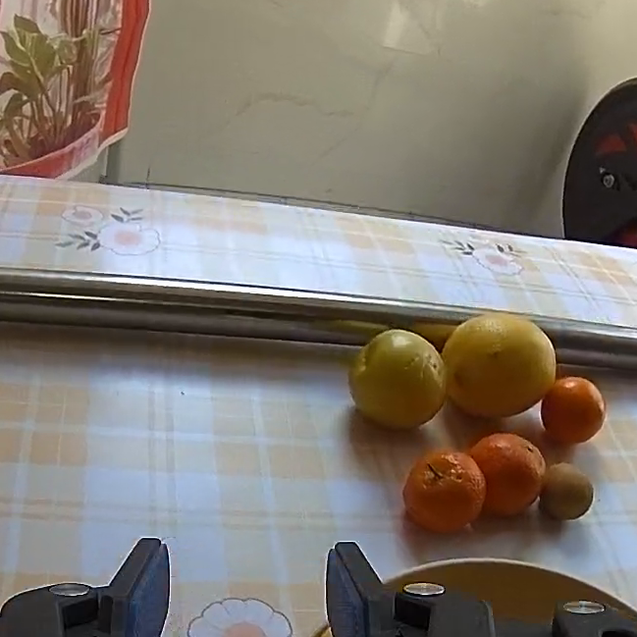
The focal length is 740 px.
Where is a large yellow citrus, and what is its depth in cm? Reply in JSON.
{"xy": [500, 360], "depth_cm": 34.4}
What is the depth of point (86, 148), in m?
1.103
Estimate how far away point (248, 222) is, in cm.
48.3
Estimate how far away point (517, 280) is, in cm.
49.4
